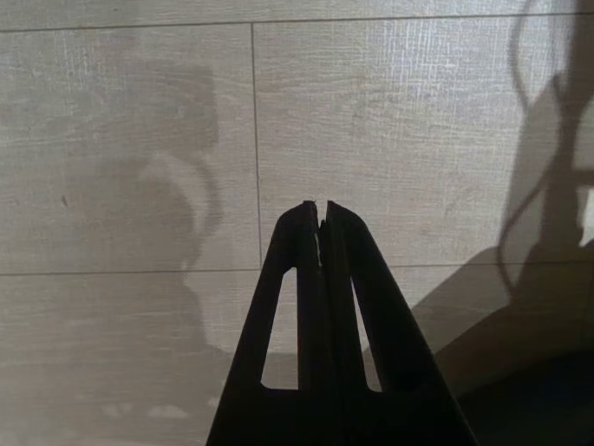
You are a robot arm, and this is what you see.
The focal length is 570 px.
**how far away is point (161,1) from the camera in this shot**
405 millimetres from the camera.

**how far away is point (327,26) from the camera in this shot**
414 millimetres from the camera.

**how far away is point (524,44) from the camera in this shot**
423 millimetres from the camera.

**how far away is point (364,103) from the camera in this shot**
434 millimetres from the camera.

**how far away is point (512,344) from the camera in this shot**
508 millimetres from the camera.

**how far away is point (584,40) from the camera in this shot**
424 millimetres from the camera.

